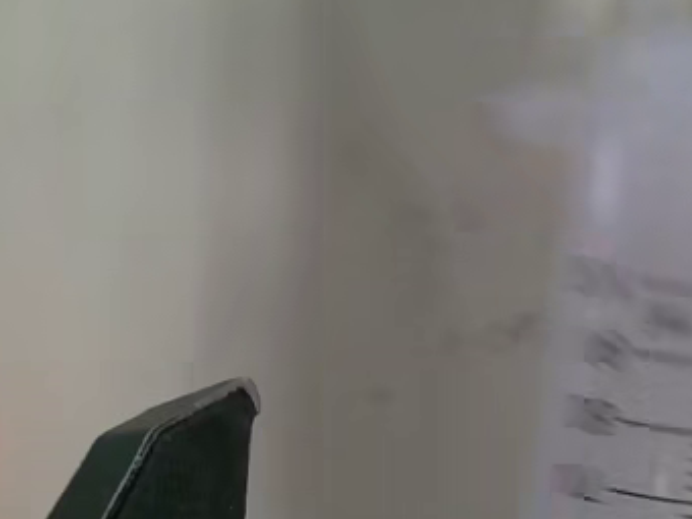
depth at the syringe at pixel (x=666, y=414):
11.5 cm
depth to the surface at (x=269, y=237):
16.2 cm
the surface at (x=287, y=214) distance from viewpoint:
16.2 cm
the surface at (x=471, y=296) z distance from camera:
14.7 cm
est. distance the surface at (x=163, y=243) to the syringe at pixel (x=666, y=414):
10.3 cm
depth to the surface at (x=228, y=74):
16.7 cm
